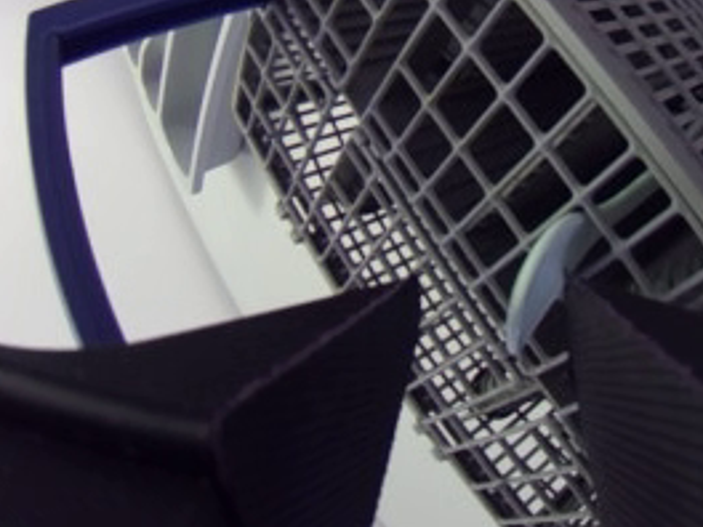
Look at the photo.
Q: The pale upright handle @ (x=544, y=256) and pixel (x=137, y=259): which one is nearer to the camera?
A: It's the pale upright handle @ (x=544, y=256).
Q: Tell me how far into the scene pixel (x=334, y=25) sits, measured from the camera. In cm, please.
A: Somewhere near 17.4 cm.
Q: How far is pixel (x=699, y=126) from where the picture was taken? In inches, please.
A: Somewhere near 4.5 in.
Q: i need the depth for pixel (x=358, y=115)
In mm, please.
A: 175 mm.
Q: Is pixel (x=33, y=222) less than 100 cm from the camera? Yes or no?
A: yes
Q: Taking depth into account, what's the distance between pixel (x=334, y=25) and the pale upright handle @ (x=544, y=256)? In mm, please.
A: approx 97 mm
